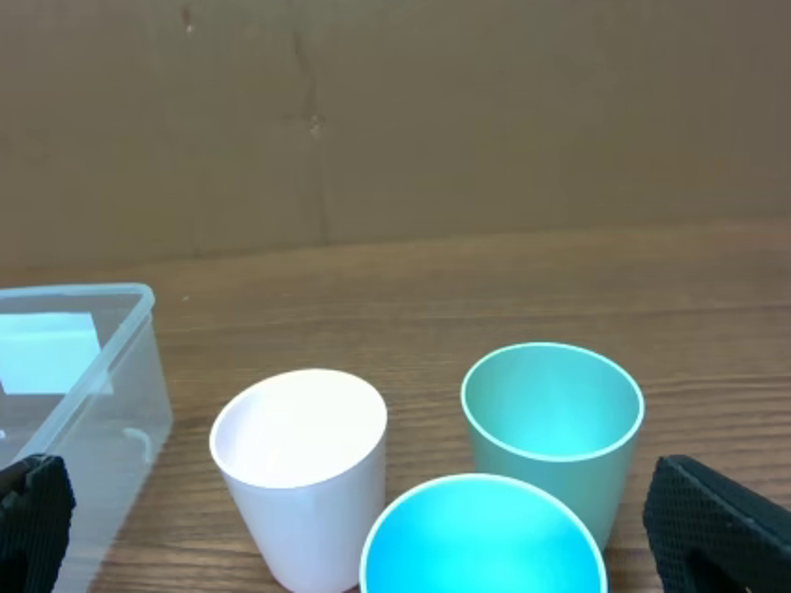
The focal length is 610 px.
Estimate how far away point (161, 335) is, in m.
0.516
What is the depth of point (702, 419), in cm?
34.5
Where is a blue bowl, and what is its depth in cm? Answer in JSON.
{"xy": [477, 543], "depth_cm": 22.9}
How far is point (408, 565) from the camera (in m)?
0.222
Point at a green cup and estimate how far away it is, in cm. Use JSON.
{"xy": [552, 399], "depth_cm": 29.9}
